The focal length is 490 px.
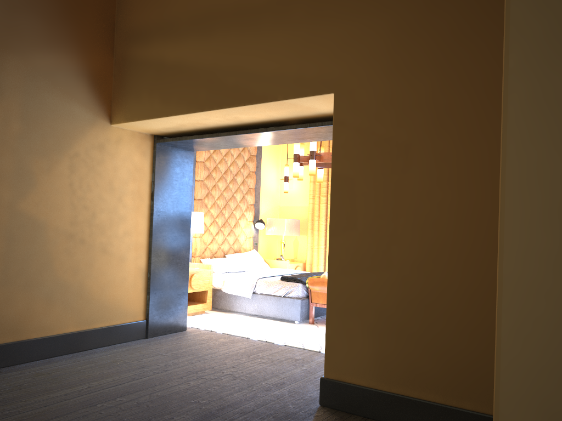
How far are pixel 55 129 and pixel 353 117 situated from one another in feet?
8.88

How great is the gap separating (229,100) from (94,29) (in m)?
1.74

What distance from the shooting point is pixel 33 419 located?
298 cm

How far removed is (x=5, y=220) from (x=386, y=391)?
326cm

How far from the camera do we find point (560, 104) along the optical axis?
56 cm

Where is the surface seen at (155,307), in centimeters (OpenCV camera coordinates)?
(-137, 94, 530)

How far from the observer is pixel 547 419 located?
1.83 ft

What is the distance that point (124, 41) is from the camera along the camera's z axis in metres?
4.77

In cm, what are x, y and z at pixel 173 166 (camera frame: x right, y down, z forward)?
(-121, -61, 549)

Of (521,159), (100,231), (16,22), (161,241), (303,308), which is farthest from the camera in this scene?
(303,308)

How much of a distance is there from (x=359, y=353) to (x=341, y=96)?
1.77 meters

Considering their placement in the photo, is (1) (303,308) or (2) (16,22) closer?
(2) (16,22)

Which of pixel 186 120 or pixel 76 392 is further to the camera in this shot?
pixel 186 120

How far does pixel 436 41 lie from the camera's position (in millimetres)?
3058

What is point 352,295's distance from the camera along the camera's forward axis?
3309 mm

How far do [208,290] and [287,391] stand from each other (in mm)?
3343

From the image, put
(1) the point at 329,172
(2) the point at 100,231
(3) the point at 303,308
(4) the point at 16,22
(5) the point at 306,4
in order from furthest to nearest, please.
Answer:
(1) the point at 329,172 > (3) the point at 303,308 > (2) the point at 100,231 > (4) the point at 16,22 > (5) the point at 306,4

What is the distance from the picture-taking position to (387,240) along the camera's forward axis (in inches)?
125

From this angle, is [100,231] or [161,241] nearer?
[100,231]

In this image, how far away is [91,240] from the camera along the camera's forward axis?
15.3ft

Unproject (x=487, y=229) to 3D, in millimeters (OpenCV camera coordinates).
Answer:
(1206, 54, 2847)

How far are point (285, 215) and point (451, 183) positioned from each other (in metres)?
6.49

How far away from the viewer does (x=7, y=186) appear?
13.2 feet
